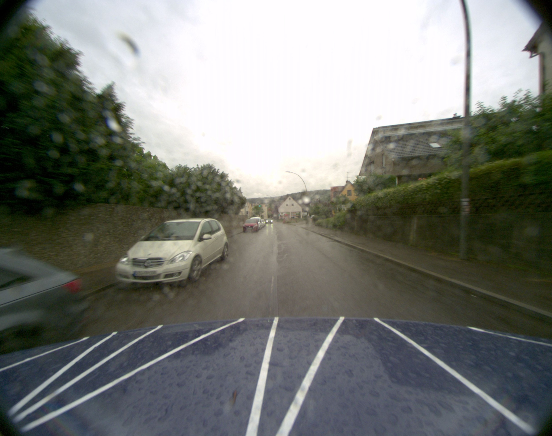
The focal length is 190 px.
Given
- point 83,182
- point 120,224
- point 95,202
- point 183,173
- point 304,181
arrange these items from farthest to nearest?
point 304,181 > point 183,173 > point 120,224 > point 95,202 > point 83,182

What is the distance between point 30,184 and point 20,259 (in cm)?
180

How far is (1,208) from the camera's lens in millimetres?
4144

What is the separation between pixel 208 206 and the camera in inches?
580

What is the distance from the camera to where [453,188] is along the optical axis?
6.56 m

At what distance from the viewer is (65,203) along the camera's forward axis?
5.10 m

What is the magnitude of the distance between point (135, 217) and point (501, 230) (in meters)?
12.8

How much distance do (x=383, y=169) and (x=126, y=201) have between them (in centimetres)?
2276

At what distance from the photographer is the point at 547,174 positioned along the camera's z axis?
168 inches

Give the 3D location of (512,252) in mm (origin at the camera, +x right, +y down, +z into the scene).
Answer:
(5711, 787, 4701)

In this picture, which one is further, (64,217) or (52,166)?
(64,217)

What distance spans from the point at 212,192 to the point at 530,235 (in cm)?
1467

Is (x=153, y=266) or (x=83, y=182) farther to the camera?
(x=83, y=182)

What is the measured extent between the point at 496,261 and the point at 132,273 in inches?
352

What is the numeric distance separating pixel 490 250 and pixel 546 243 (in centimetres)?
111

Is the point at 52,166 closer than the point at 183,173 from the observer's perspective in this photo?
Yes

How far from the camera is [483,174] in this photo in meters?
5.61

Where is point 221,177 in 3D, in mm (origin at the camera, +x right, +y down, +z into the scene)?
(-5403, -4178, 18829)

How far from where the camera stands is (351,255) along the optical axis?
8.34 meters

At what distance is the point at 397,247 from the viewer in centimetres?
908

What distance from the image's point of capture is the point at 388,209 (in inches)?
402

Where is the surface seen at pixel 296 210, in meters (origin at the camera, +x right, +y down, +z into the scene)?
(7.57, -3.88, 74.36)

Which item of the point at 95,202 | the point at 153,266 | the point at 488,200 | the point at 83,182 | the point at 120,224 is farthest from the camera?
the point at 120,224
